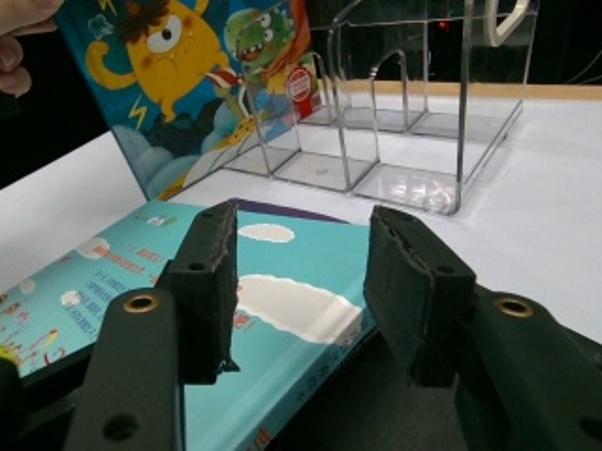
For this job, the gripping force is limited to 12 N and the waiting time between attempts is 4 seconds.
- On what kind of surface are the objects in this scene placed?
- The objects are placed on a white, flat tabletop.
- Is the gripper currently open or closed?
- It is open.
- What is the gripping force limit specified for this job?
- 12 N.
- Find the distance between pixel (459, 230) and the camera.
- 26.0 centimeters
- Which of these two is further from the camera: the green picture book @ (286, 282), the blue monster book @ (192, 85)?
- the blue monster book
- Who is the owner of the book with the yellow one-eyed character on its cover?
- The photo cannot show that.
